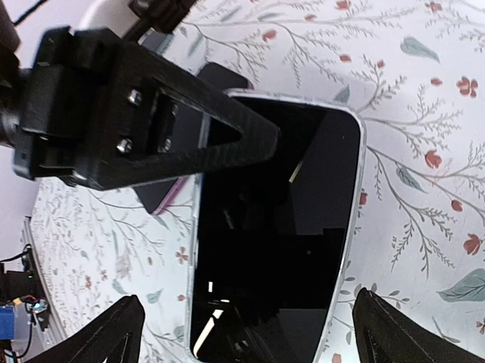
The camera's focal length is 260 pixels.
1. In gripper-forward terms, how far away is the phone at 275,230 from the tips? Reply in plain English.
The forward offset of the phone at 275,230 from the gripper's fingertips along the gripper's axis is 0.031 m.
2. Does the end effector have to travel left to line up with the phone at 275,230? Reply YES or NO.
NO
